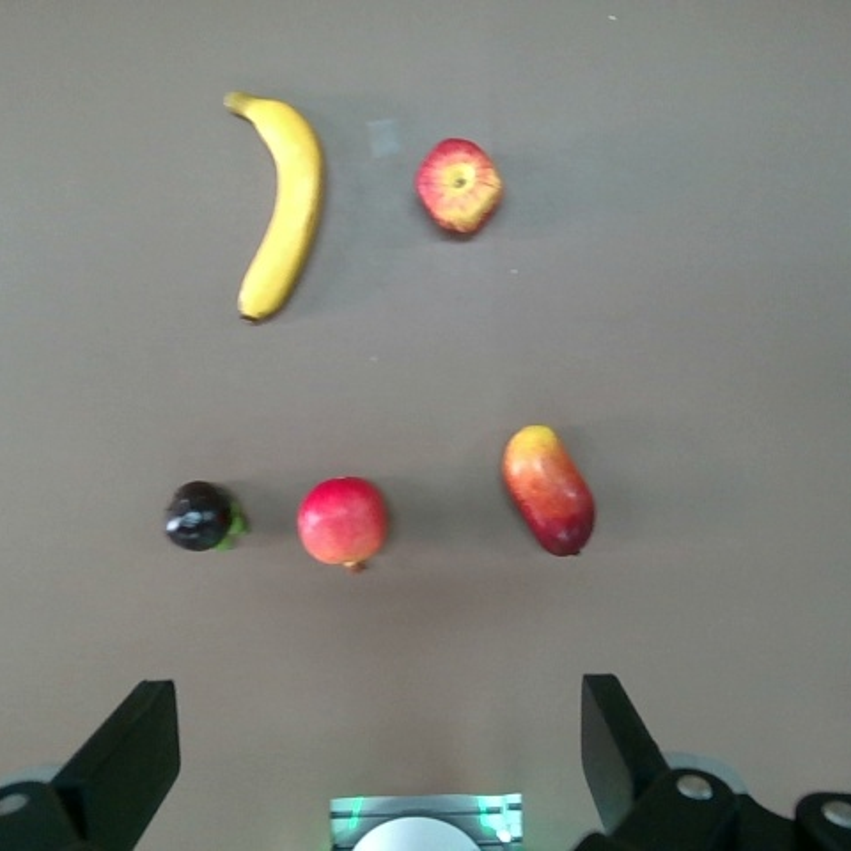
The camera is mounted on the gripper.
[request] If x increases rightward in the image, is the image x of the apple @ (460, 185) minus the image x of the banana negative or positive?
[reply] positive
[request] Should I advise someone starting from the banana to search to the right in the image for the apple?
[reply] yes
